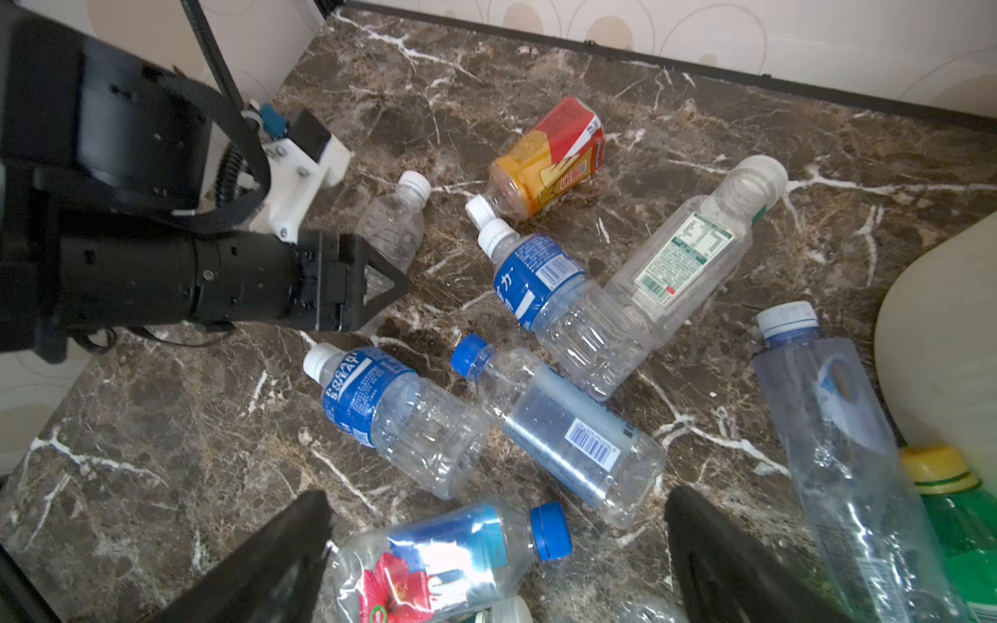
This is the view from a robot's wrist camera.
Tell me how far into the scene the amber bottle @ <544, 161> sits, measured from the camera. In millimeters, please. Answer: 297
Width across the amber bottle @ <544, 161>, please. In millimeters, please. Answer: 58
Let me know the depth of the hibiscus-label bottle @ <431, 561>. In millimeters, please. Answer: 225
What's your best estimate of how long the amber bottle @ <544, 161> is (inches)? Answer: 5.3
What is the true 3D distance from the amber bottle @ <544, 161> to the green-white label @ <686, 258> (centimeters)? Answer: 13.5
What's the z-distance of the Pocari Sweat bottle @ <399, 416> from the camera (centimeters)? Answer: 25.1
